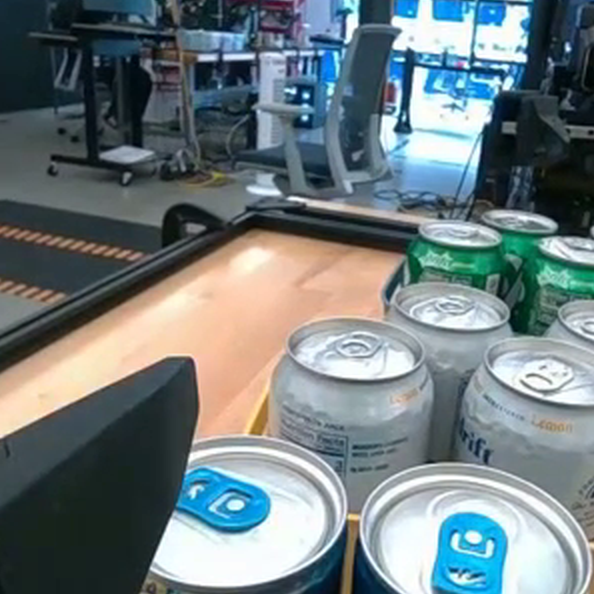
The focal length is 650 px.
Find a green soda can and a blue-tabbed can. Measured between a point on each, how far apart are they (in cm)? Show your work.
Green soda can: at (457, 249), depth ≈ 40.1 cm
Blue-tabbed can: at (247, 559), depth ≈ 13.3 cm
Difference across the image ≈ 10.5 cm
Depth difference = 40.1 − 13.3 = 26.8 cm
Straight-line distance = √(difference across the image² + depth difference²) = √(10.5² + 26.8²) = 28.8 cm
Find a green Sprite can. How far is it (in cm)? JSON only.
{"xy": [577, 269], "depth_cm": 38.7}
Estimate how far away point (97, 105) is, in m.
4.11
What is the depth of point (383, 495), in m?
0.16
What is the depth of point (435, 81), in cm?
434.1
